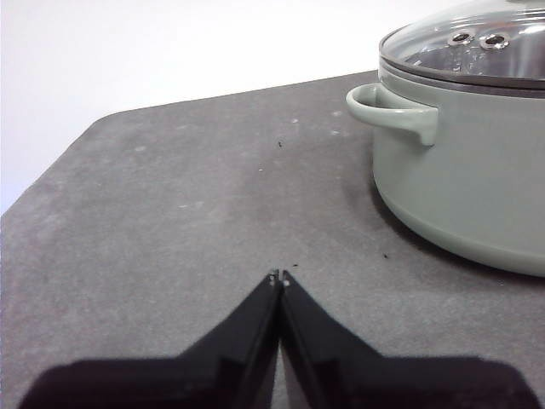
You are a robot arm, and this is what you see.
Q: How far from the surface at (234,120) is the surface at (496,169)?
A: About 472 millimeters
Q: By how much does the camera's distance to the surface at (234,120) exceed its distance to the surface at (43,336)?
A: About 347 millimeters
Q: What distance separates the surface at (476,141) from the camera?
A: About 228 millimeters
Q: Along the viewing direction, how far away is the surface at (433,300)?
A: About 264 millimeters
Q: I'm wondering how far the surface at (307,159) is from the surface at (476,141).
A: About 258 millimeters
Q: Tell me the distance between the surface at (433,300) and the surface at (43,336).
A: About 283 millimeters
